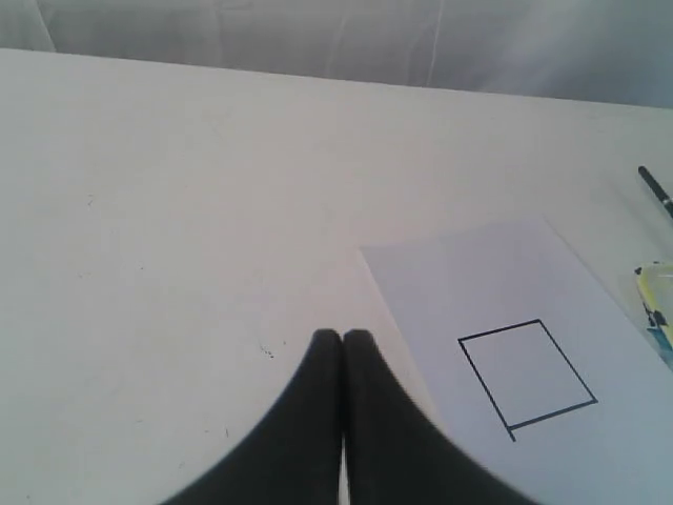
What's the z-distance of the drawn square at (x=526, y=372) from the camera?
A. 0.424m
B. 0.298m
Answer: A
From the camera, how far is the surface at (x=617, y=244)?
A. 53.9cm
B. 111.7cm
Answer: A
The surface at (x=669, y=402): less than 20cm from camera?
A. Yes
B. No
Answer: B
